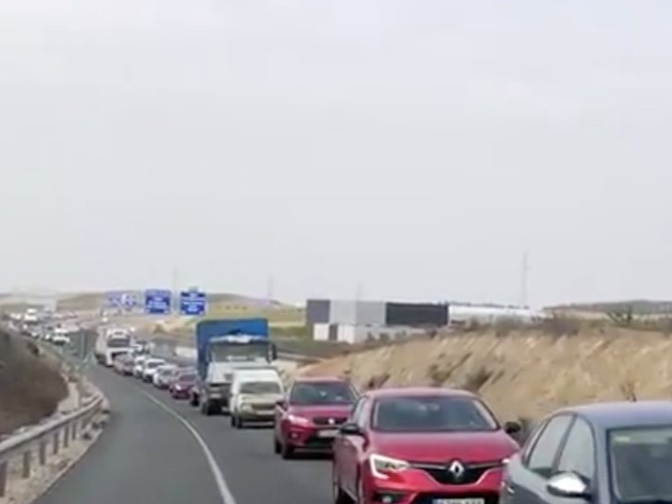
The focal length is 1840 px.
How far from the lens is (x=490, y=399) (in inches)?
2484

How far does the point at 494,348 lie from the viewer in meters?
71.3

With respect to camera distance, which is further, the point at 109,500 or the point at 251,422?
the point at 251,422

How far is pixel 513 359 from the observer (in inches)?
2658

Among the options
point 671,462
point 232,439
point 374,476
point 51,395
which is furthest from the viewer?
point 51,395

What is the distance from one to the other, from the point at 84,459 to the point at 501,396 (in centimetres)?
3082

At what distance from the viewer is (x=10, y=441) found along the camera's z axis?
23.0m

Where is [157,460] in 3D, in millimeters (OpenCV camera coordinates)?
(-3234, 3775, 33167)

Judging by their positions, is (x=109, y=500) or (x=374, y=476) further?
(x=109, y=500)

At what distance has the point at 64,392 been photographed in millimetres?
65766

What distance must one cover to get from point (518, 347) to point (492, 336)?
17.3 ft

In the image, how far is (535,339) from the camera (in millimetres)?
67410

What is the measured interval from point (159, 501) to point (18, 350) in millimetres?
47329

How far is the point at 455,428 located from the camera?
19668 mm

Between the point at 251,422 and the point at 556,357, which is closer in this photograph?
the point at 251,422

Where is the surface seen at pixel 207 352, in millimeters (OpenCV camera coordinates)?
(-4666, 3648, 66690)

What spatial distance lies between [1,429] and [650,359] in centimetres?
2296

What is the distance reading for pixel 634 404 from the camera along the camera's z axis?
11.4 metres

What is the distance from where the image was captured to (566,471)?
35.9 ft

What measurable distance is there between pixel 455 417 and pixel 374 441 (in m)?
1.32

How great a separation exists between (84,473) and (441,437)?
11.5m

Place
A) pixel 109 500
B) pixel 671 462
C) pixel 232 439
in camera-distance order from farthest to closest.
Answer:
pixel 232 439 > pixel 109 500 > pixel 671 462

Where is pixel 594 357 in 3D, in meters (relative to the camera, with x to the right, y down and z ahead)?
(8.46, 3.44, 60.23)
